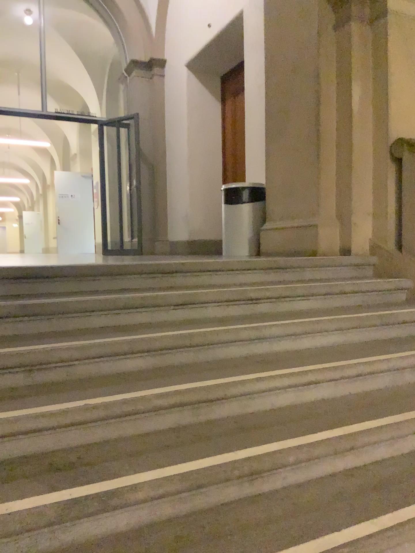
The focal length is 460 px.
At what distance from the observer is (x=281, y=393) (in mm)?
2006

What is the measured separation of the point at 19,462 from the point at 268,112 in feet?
11.1

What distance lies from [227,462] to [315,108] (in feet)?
9.28

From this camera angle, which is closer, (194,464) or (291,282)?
(194,464)

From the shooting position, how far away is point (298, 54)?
3.72 metres

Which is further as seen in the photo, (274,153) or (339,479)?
(274,153)

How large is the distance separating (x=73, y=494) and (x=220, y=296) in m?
1.54

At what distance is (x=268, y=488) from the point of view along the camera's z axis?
1.61 m

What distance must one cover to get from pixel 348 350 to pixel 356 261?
1.16 metres

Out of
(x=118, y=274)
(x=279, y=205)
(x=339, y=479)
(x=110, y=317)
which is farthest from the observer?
(x=279, y=205)

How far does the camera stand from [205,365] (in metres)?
2.07

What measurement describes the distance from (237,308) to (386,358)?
82cm

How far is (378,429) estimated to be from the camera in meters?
1.86

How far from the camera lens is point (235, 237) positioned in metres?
4.54

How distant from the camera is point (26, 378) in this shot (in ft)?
5.93

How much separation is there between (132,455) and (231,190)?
11.1 feet

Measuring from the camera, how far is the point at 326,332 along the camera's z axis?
2.47 m

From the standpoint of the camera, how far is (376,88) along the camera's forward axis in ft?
11.0

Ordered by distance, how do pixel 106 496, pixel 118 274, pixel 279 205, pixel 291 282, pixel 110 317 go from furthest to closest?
pixel 279 205, pixel 291 282, pixel 118 274, pixel 110 317, pixel 106 496

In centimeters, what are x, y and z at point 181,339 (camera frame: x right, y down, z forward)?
(-12, 33, 221)

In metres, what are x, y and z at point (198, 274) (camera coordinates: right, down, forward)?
(-0.05, 0.02, 2.90)

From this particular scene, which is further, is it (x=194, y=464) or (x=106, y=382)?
(x=106, y=382)

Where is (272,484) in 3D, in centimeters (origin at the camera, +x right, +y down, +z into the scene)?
(23, 76, 163)
